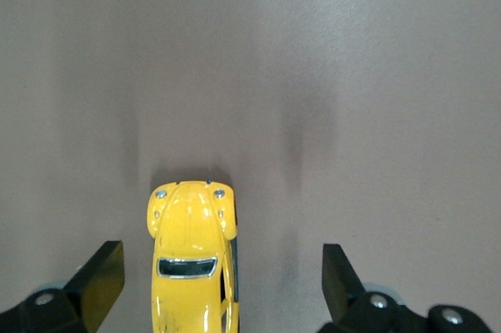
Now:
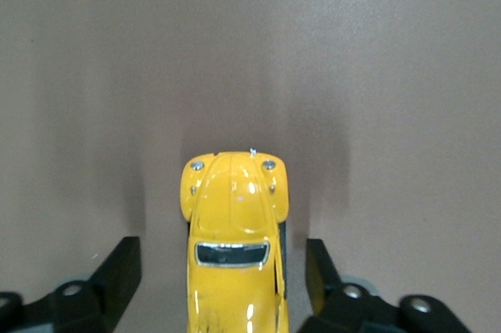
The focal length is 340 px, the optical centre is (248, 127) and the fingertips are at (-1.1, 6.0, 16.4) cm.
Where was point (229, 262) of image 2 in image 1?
[184, 274]
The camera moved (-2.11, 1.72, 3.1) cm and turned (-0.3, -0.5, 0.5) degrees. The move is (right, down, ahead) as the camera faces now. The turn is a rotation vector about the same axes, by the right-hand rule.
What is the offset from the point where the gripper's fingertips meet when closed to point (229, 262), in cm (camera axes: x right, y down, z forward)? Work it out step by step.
In image 1: (184, 274)
Lens distortion: small
With the camera's turn undone = (184, 274) rotated by (0.3, 0.5, -0.5) degrees = (188, 272)
Disparity in x = 188 − 229 = -41 px
Pixels from centre = 188 − 248 = -60 px
Depth = (focal length × move right − pixels from centre × move ahead) / disparity = (340 × (-2.11) − (-60) × 3.1) / (-41) = (-717.4 − (-186)) / (-41) = -531.4 / (-41) = 13.0 cm
Right of the camera = (x − centre x) × depth / focal length = (229 − 248) × 13.0 / 340 = -0.7 cm
Down from the camera = (y − centre y) × depth / focal length = (262 − 127) × 13.0 / 340 = 5.2 cm
Offset = (right, down, depth) − fingertips = (-0.7, 5.2, 13.0) − (-1.1, 6.0, 16.4) = (0.4, -0.8, -3.4) cm
Between the fingers? maybe
